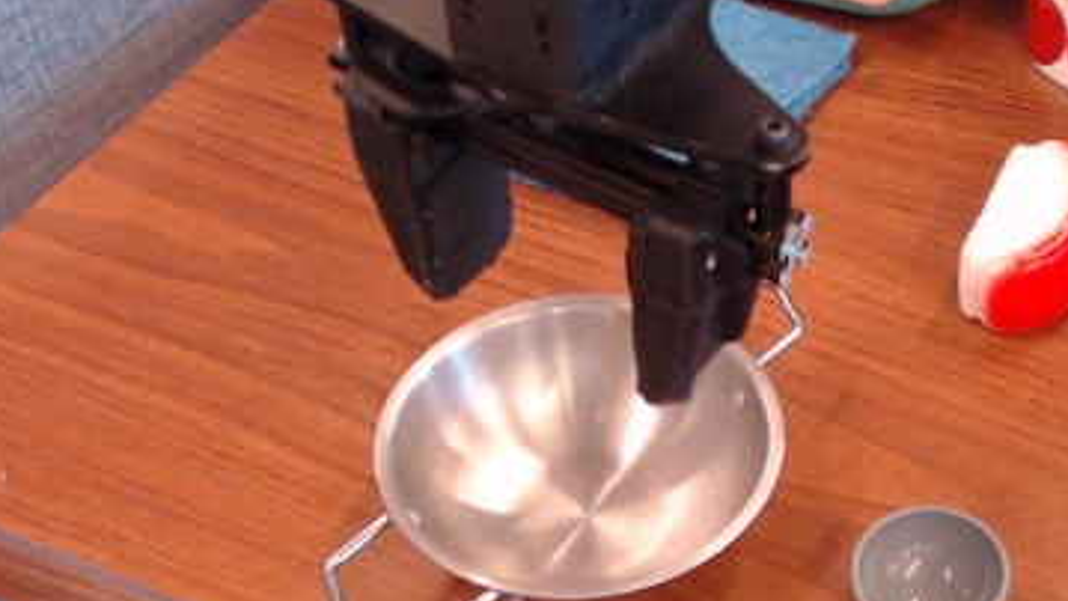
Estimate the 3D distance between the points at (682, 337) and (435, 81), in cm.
6.7
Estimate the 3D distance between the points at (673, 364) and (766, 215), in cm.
3.8
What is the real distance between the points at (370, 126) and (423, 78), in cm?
1.3
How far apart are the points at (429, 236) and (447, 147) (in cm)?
1.8
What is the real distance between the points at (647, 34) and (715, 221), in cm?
3.5
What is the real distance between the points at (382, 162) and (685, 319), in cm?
6.8
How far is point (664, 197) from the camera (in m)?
0.305
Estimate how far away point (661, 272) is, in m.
0.310
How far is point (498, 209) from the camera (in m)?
0.367
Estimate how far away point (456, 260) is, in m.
0.361
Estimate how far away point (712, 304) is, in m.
0.316
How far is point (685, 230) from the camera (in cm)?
30.1
